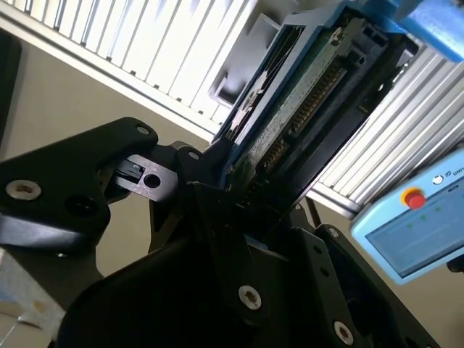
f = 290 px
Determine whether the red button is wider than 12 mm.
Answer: Yes
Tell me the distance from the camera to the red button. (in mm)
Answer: 481
